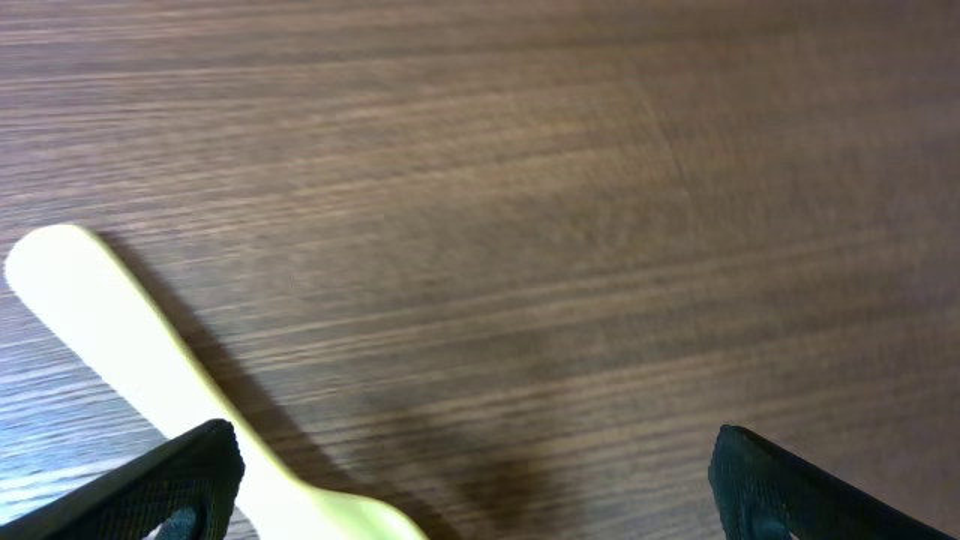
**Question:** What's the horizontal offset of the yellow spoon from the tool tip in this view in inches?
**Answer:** Left 4.4in.

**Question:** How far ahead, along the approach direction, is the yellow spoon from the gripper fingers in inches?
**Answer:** ~1.8in.

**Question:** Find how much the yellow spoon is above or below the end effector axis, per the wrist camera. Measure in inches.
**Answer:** Up 0.5in.

